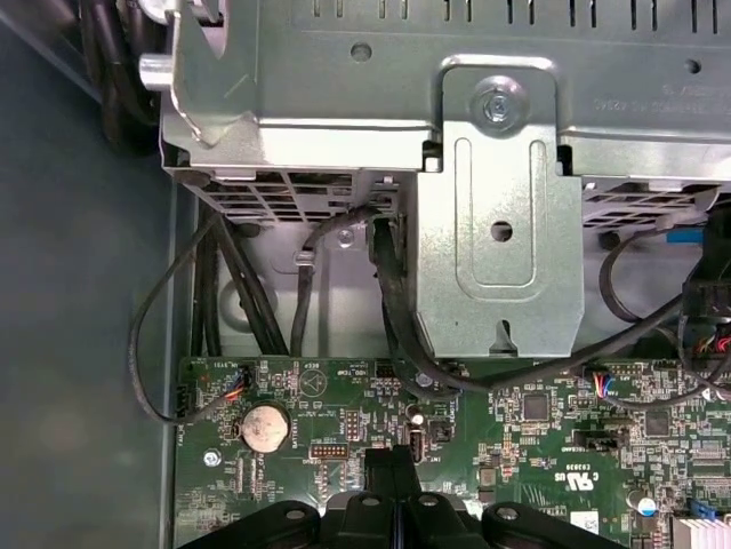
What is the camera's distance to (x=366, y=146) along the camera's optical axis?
0.431ft

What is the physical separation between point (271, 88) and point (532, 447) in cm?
18.5

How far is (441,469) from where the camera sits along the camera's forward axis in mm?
204

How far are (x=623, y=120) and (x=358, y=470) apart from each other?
17.0 cm

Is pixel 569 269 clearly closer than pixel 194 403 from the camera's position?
Yes

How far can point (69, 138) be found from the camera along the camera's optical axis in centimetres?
12.7

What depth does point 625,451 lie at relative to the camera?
0.683 feet

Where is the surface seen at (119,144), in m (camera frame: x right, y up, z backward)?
(-0.078, 0.043, -0.143)

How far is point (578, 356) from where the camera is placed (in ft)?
0.655

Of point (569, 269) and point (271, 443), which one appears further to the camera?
point (271, 443)

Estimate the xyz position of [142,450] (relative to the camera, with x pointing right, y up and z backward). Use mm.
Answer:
(-85, -66, -174)

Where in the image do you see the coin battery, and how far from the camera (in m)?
[264, 428], 0.196 m

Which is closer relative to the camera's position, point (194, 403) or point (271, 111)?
point (271, 111)

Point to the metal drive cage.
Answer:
[492, 230]

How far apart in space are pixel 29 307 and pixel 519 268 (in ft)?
0.421

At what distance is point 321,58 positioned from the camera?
0.428 feet

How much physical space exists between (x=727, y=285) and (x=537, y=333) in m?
0.079

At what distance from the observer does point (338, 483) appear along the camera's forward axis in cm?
20.2

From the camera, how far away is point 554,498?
20.5cm
